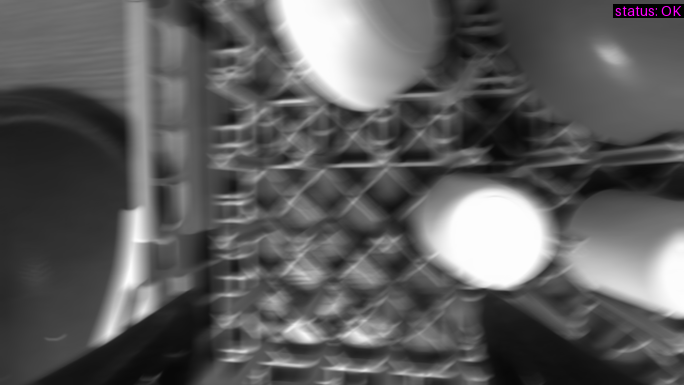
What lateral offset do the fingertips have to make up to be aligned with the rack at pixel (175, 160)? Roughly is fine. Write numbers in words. thirteen centimetres to the left
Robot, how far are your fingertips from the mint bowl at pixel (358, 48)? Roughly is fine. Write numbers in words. fifteen centimetres
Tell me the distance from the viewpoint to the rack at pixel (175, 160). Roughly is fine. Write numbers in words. twenty-seven centimetres
